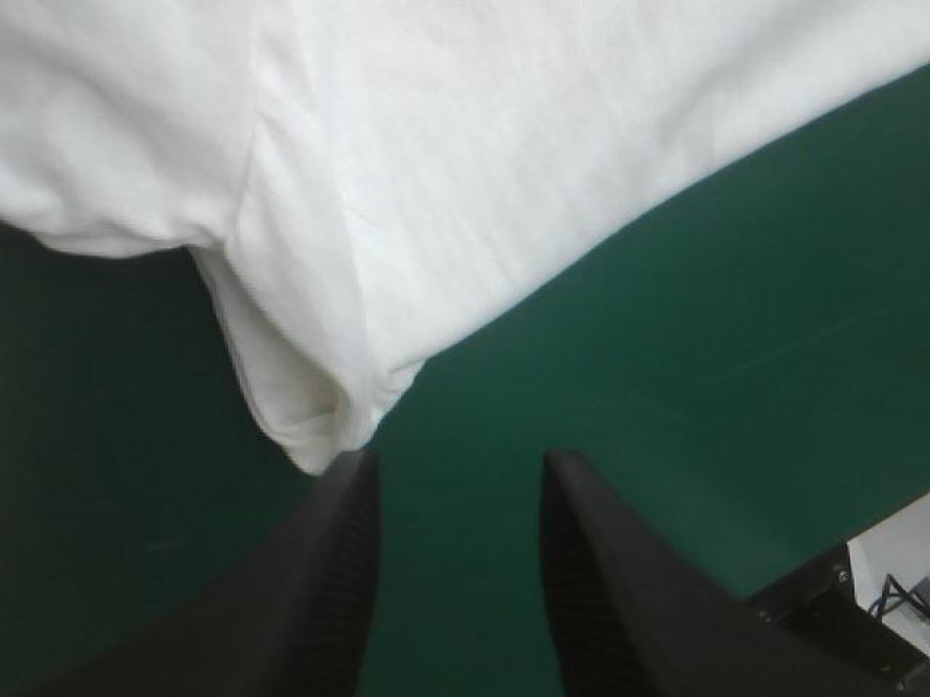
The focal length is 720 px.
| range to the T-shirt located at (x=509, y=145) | 7in |
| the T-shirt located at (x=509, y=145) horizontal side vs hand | Right |
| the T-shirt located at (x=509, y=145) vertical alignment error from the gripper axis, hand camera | 2in up |
